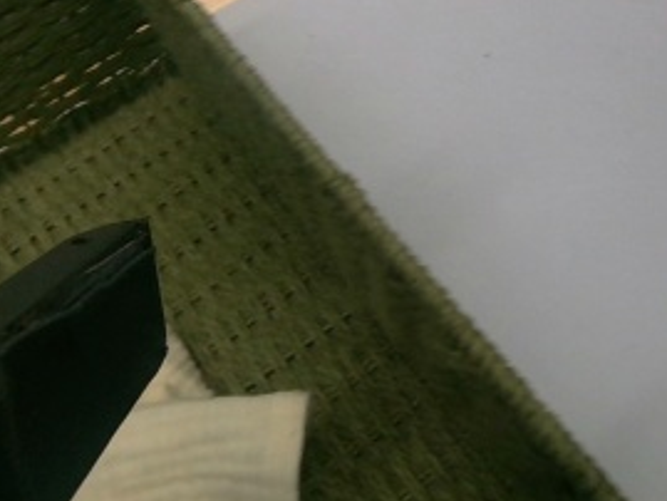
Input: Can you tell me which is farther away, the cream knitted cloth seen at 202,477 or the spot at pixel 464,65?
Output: spot at pixel 464,65
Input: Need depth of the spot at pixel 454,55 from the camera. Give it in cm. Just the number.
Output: 29.3
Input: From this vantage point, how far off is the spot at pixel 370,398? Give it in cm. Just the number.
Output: 23.0
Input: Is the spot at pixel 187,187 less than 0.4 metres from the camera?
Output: Yep.
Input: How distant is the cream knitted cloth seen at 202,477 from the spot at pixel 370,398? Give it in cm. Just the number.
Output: 7.3
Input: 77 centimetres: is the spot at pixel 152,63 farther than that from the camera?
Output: Nope.
